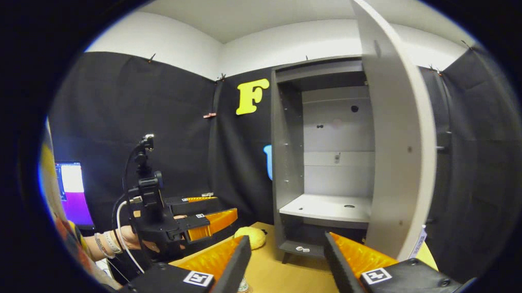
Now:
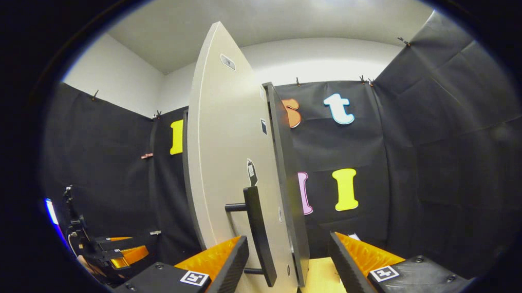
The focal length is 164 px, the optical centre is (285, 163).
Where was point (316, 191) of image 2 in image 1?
hidden
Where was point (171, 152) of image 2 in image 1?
[237, 112]
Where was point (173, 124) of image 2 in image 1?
[240, 86]
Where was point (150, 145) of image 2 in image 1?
[214, 105]
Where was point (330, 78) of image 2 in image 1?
hidden
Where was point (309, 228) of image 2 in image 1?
hidden
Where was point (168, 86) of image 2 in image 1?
[230, 52]
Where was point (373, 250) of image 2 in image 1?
on the gripper
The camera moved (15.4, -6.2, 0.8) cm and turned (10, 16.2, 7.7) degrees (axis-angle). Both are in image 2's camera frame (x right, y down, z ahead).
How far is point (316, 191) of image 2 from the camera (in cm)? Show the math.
Same point in image 1: hidden, so can't triangulate
Depth by eye ≈ 93.0 cm
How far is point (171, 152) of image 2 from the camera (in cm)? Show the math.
Same point in image 1: (237, 112)
Lens distortion: too large to triangulate
Depth by eye ≈ 97.0 cm
